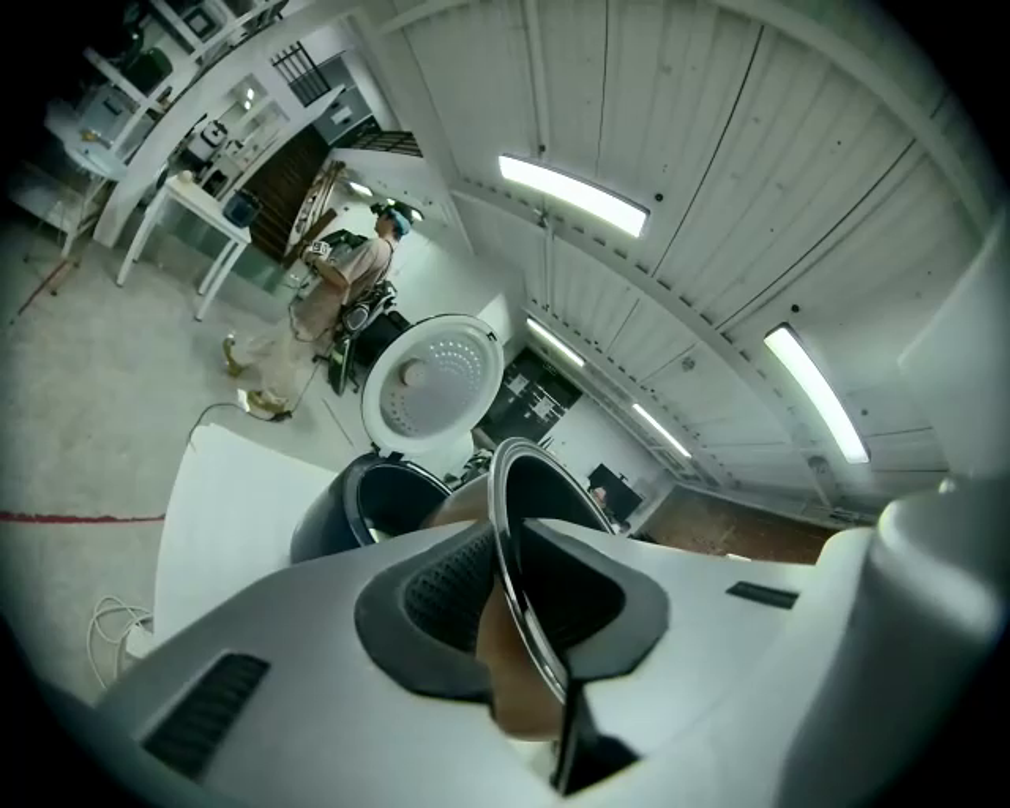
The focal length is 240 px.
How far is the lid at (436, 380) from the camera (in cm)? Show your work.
Actual size ~ 26.1 cm
Endpoints: (375, 442), (490, 327)
Apparent size = sqrt((490 - 375)**2 + (442 - 327)**2) = 163 px
Depth = focal length * actual size / apparent size = 240 * 26.1 / 163 = 38.4 cm
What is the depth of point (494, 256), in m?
3.536
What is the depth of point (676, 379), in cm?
269.1
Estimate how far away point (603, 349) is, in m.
3.628
